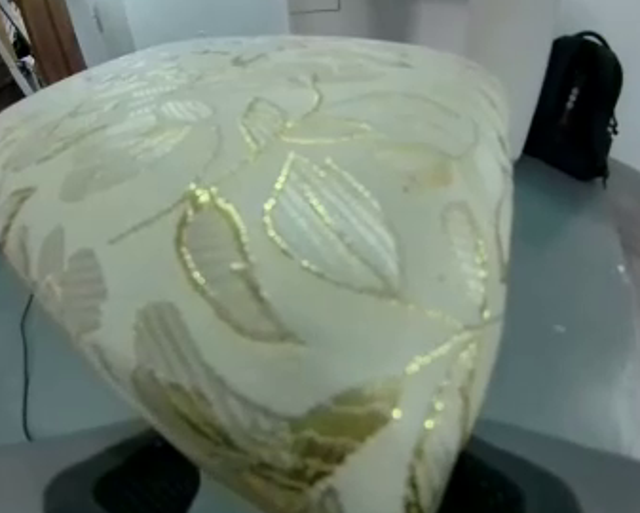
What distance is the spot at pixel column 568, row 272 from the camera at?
Around 59.3cm
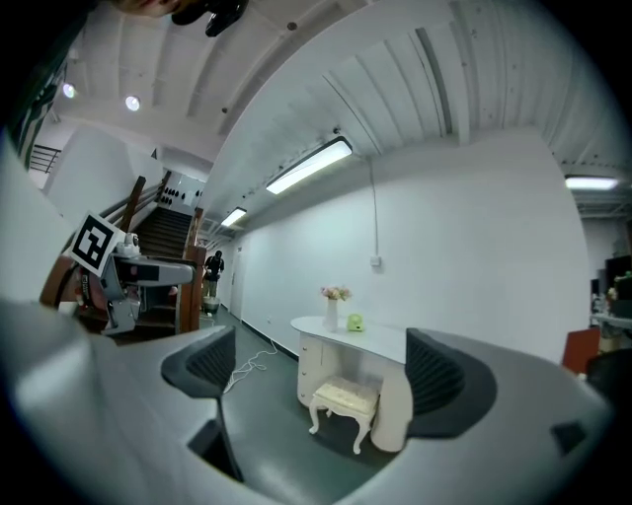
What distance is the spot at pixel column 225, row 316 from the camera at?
Around 332.0cm
